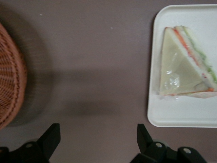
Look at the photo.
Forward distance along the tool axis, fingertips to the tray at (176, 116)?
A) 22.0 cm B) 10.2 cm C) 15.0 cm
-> C
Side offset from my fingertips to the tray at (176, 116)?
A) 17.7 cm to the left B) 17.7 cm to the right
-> B
